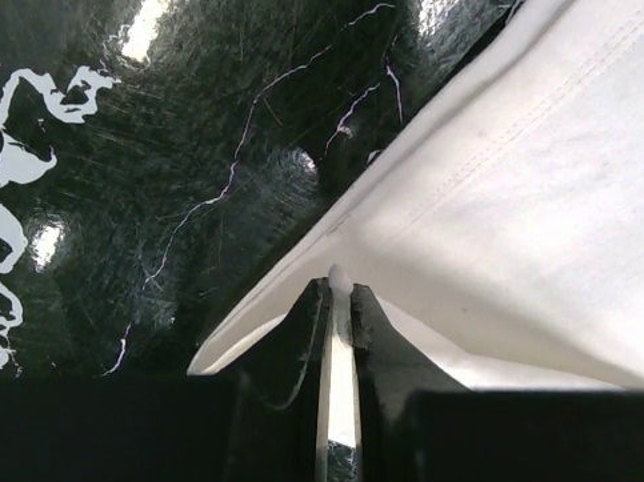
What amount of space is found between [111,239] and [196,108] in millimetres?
61

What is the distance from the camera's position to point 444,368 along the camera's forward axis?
3.35 inches

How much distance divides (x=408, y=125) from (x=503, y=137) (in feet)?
0.090

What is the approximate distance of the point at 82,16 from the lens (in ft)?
0.430

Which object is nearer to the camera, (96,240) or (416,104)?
(416,104)

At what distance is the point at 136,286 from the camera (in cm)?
19.3

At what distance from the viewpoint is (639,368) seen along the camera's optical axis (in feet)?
0.691

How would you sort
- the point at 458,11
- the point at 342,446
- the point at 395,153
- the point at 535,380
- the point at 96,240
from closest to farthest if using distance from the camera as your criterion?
the point at 458,11 < the point at 395,153 < the point at 96,240 < the point at 535,380 < the point at 342,446

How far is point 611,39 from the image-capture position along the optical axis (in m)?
0.126

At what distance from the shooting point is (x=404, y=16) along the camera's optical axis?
0.126 m

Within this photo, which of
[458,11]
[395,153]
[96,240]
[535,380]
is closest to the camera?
[458,11]

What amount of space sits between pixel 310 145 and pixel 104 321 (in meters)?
0.114

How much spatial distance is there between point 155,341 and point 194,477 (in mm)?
179

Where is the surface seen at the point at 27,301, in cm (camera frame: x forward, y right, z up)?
(20.1, -11.1, -2.3)

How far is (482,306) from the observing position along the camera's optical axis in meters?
0.189

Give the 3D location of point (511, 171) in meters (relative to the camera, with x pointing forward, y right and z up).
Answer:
(0.152, 0.057, 0.021)

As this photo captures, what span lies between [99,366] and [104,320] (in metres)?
0.033

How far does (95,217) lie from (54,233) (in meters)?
0.018

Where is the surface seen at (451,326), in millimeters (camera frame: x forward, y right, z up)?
(197, 49, -33)

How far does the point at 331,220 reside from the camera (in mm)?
168

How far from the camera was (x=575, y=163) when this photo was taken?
150mm

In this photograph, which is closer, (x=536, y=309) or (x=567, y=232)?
(x=567, y=232)

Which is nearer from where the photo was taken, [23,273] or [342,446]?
[23,273]
